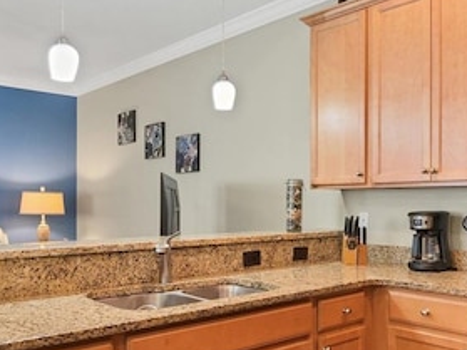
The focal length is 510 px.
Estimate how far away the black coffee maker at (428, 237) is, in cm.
273.1
